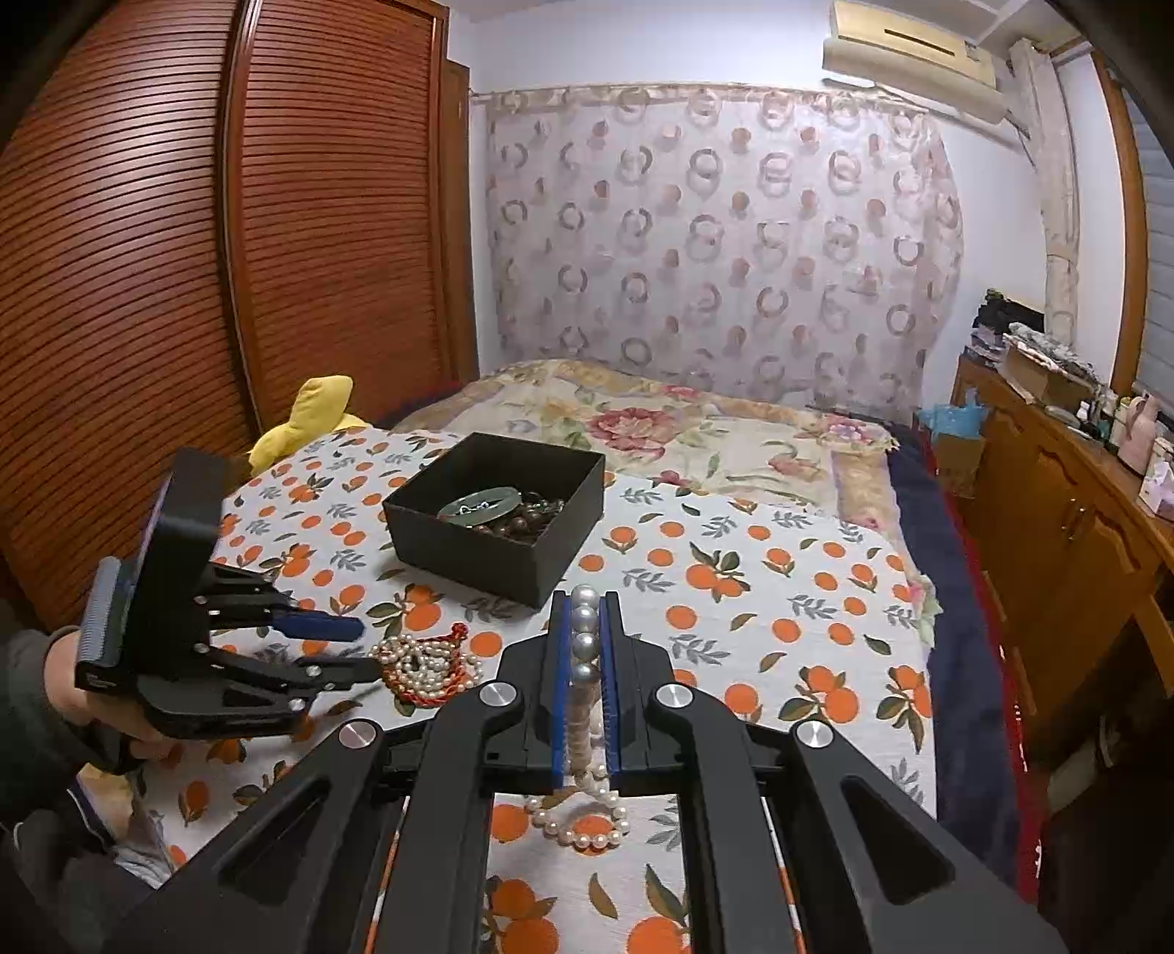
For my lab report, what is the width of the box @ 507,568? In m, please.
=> 0.145 meters.
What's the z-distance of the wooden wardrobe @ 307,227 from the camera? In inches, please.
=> 30.3 inches.
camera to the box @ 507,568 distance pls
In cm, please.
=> 28.3 centimeters.
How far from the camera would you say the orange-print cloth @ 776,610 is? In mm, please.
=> 290 millimeters.
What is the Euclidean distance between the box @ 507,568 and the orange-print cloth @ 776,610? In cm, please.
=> 18.7 centimeters.
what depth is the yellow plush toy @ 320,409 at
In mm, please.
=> 664 millimeters.
